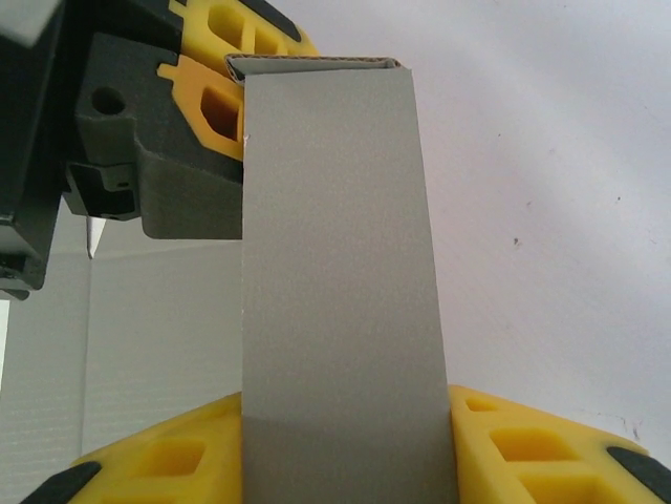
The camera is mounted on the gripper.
I'd like the distance from the camera to pixel (384,309).
Answer:
8.2 centimetres
For this image, is the camera closer to pixel (631,181) or not, when compared with pixel (259,393)?
Answer:
no
What distance separates pixel (389,260) from the camera?
Answer:
8.4 centimetres
Can you tell how far pixel (153,196) is from the camera?
Answer:
9.7 centimetres
Let me know the depth of pixel (397,139).
Answer:
9.1 centimetres
